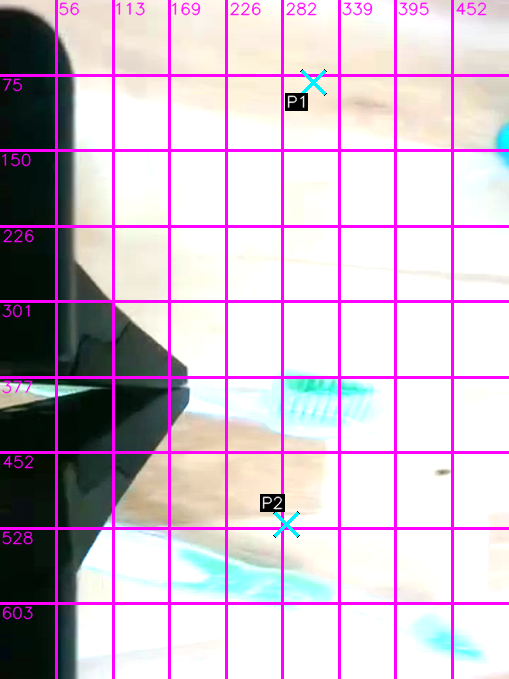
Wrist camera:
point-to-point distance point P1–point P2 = 0.150 m
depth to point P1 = 0.150 m
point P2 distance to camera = 0.162 m
